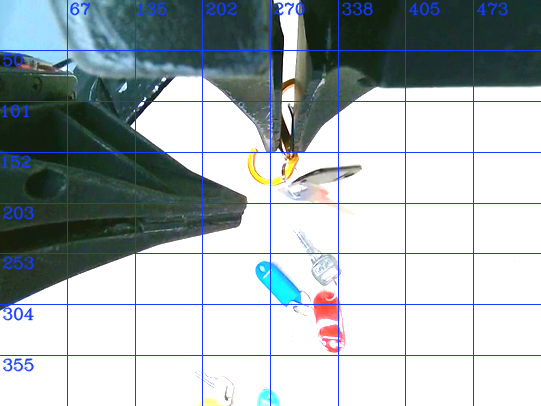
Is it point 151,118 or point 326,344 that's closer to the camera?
point 326,344

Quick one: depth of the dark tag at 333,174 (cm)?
25.3

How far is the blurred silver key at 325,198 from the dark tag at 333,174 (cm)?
2.0

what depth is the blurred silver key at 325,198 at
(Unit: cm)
25.8

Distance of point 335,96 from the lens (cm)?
8.2

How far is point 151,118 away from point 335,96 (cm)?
33.0

